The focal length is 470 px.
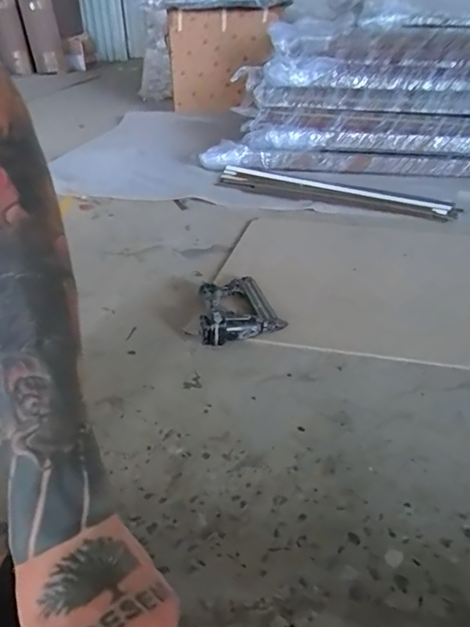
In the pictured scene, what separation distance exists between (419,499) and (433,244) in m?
0.85

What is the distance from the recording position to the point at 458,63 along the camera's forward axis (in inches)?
71.53

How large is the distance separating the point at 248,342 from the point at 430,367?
33.9 centimetres

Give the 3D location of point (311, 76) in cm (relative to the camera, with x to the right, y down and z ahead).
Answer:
(28.4, -87.7, 174.0)

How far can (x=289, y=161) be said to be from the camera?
1.72 m

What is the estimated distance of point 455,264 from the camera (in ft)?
4.21

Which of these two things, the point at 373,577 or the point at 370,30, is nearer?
the point at 373,577

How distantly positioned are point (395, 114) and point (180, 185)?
2.812 ft

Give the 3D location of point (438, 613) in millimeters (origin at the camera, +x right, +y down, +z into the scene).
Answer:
(231, 341, 536)

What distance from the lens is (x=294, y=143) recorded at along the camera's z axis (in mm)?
1739

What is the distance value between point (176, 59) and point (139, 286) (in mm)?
1555

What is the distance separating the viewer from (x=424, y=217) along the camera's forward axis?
1417mm

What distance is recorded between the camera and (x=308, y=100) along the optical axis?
1766 millimetres

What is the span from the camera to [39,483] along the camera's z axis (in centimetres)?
25.9

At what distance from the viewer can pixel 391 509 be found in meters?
0.63

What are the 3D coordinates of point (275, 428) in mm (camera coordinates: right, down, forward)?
(64, 183, 752)

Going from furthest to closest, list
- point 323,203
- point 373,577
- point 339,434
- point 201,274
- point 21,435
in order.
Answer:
point 323,203 → point 201,274 → point 339,434 → point 373,577 → point 21,435

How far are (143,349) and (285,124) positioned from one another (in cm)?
118.8

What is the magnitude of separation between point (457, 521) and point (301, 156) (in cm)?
141.7

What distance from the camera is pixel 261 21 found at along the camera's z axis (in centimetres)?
194.7

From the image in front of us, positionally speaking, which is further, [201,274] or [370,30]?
[370,30]

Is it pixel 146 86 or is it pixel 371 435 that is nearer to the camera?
pixel 371 435

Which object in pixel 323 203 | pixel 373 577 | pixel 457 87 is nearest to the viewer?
pixel 373 577
